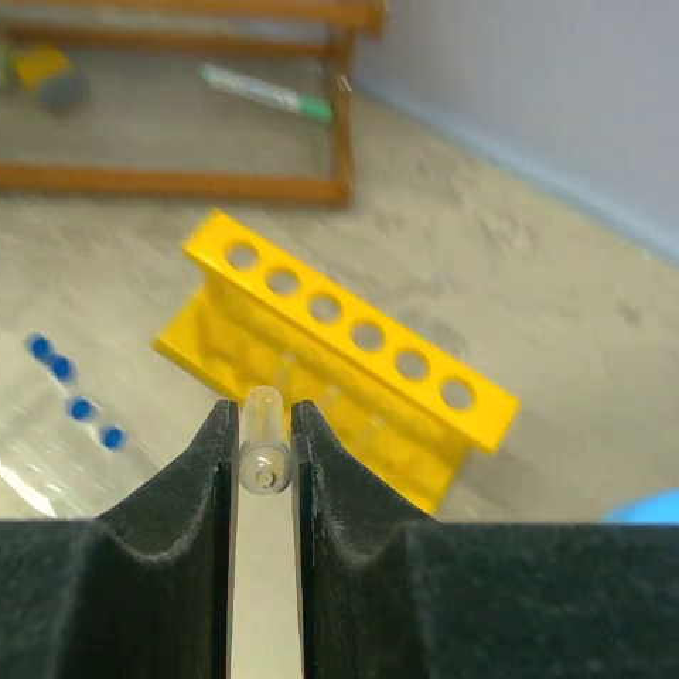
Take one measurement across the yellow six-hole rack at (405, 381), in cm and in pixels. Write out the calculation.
Real span: about 22.4 cm
Opposite edges: (200, 290), (466, 454)
Span in the image = sqrt((466 - 200)^2 + (454 - 290)^2) = 312 px
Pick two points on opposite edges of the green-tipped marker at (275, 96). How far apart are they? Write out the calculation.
Real span: about 12.1 cm
Opposite edges: (202, 73), (331, 114)
Span in the image = sqrt((331 - 202)^2 + (114 - 73)^2) = 135 px
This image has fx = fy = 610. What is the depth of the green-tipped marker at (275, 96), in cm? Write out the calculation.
Depth = focal length * real span / span in the image = 610 * 12.1 / 135 = 54.7 cm
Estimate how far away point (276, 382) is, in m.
0.437
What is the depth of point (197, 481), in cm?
9.3
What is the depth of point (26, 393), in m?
0.436
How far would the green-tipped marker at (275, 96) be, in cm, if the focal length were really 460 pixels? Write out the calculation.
Depth = focal length * real span / span in the image = 460 * 12.1 / 135 = 41.2 cm
